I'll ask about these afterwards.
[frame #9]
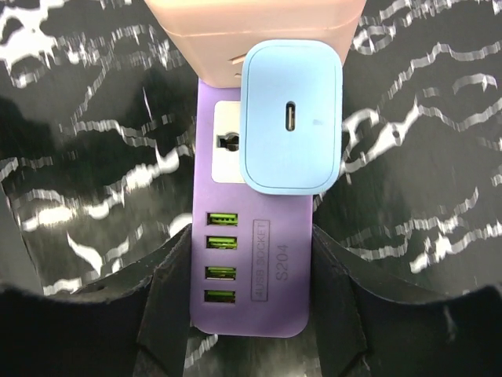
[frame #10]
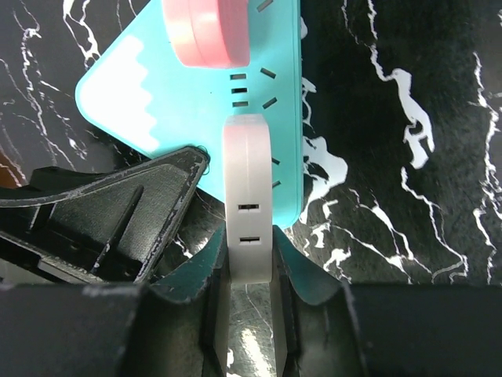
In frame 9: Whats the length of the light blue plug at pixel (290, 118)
My estimate is 0.042 m.
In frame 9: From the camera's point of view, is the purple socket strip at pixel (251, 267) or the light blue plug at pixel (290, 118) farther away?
I think the purple socket strip.
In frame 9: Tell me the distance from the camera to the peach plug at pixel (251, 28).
I'd estimate 0.079 m.
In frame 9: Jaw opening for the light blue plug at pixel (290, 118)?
Something like 0.027 m.
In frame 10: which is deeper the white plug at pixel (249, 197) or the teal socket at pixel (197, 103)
The teal socket lies farther out.
